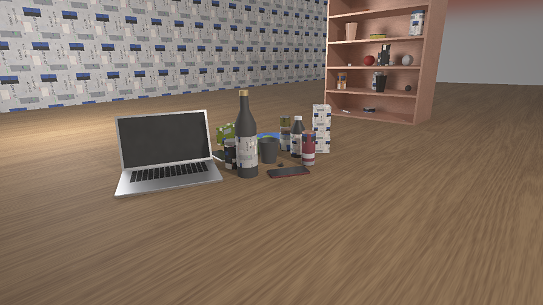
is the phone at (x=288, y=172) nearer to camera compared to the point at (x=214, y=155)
yes
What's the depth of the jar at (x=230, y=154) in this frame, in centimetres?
105.2 cm
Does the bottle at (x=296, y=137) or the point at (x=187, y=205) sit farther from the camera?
the bottle at (x=296, y=137)
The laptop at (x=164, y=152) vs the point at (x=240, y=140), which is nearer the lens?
the point at (x=240, y=140)
